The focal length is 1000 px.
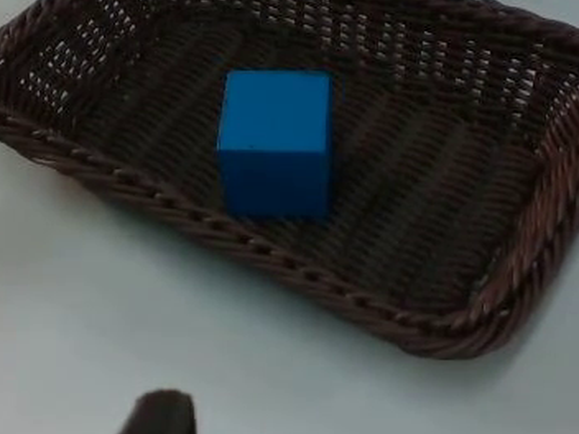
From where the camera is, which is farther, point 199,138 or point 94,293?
point 199,138

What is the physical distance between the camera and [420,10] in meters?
0.510

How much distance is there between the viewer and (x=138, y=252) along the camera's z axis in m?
0.488

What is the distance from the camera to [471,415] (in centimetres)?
43.1

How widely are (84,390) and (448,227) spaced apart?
0.184 m

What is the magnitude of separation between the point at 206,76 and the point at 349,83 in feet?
0.256

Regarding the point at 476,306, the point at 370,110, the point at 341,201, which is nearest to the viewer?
the point at 476,306

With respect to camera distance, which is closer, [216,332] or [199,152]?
[216,332]

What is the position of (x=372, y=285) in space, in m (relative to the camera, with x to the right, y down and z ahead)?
(0.038, 0.031, 0.459)

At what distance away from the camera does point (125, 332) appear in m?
0.459

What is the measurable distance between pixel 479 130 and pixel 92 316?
21.5 cm

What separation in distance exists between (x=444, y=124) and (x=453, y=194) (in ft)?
0.154

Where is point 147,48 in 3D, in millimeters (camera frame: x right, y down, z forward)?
(-80, -96, 560)

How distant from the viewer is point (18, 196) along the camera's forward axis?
51.3cm

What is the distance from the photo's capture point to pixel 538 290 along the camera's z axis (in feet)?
1.328

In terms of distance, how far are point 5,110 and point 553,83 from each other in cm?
26.2

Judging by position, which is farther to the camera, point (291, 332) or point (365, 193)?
point (365, 193)

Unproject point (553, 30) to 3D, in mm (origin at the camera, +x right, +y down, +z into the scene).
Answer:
(125, -89, 481)

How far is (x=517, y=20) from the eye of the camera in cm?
48.8

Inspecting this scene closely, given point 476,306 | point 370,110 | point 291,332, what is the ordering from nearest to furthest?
point 476,306 < point 291,332 < point 370,110

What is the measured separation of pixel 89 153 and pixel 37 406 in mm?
114

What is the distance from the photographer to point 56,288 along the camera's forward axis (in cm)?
47.5

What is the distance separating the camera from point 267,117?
0.457 meters
